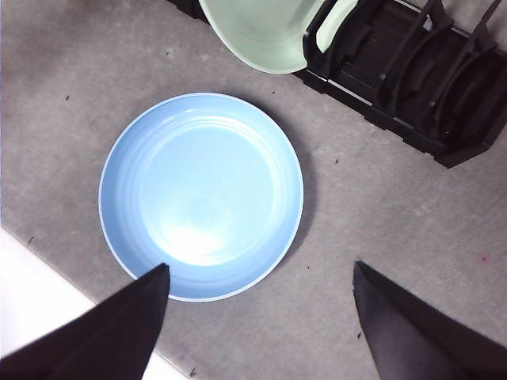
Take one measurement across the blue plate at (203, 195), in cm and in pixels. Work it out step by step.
True span ≈ 19.8 cm
Edges: (112, 147), (291, 244)
Apparent span = √((291 − 112)² + (244 − 147)²) = 204 px
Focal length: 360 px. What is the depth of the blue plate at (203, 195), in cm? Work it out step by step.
Depth = focal length × true span / apparent span = 360 × 19.8 / 204 = 34.9 cm
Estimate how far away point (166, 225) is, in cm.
36.1
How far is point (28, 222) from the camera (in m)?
0.385
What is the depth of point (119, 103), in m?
0.390
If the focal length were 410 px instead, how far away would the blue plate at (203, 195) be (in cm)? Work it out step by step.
Depth = focal length × true span / apparent span = 410 × 19.8 / 204 = 39.8 cm
